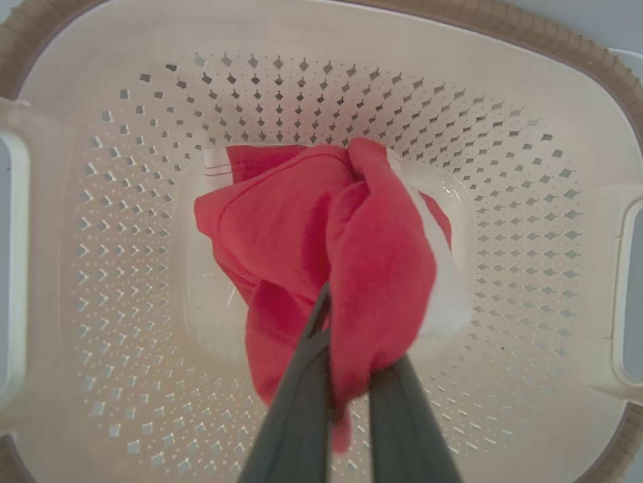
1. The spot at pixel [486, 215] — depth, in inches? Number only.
7.9
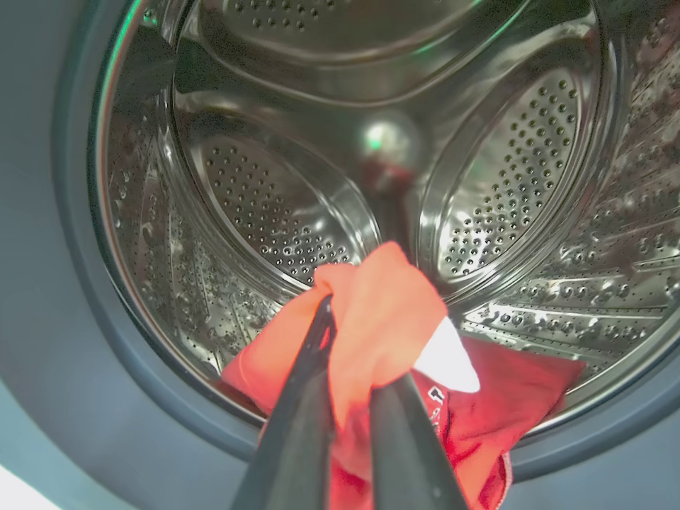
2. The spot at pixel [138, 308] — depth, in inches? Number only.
8.3
